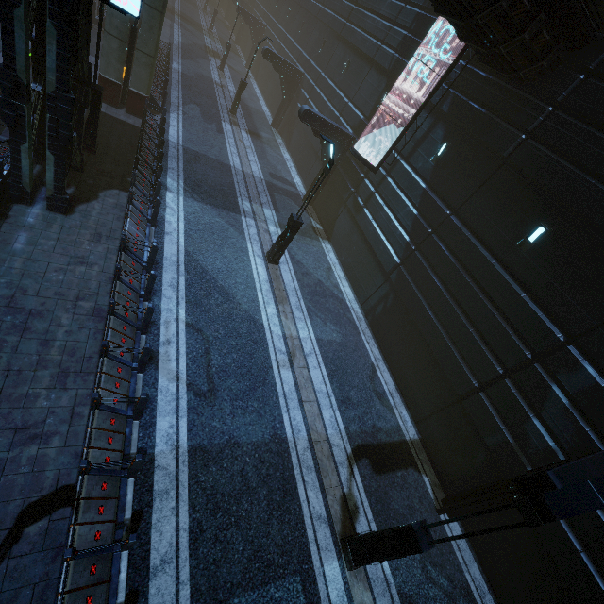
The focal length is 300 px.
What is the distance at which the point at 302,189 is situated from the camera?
21.8 m

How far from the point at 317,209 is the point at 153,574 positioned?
1899 cm

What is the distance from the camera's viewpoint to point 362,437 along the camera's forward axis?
33.4ft

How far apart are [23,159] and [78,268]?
3164 mm

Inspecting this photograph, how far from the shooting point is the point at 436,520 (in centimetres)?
957

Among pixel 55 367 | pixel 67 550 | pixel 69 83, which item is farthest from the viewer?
pixel 69 83

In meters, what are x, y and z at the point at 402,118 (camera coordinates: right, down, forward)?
(5.04, -9.21, 15.16)

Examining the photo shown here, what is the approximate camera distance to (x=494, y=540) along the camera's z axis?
916cm

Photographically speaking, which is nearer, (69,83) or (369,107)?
(69,83)

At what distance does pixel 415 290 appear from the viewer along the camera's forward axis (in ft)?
41.6

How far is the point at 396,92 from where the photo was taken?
607 inches

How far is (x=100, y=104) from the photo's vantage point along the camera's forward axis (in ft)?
36.5

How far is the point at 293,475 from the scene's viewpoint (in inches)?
320

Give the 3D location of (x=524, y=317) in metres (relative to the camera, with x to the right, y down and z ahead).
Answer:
(6.80, 0.48, 9.23)

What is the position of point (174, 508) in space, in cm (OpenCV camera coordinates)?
(-270, 435, 637)

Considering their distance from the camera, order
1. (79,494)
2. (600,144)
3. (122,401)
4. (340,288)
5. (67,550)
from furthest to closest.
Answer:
(340,288) → (600,144) → (122,401) → (79,494) → (67,550)

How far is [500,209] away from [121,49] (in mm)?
17764

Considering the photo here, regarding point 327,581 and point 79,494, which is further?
point 327,581

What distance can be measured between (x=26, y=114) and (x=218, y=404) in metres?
8.80

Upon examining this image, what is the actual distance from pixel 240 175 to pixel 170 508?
54.9 ft

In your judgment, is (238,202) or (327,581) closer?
(327,581)

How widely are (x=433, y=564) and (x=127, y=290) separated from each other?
11.6 m

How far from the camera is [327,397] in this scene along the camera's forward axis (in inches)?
413
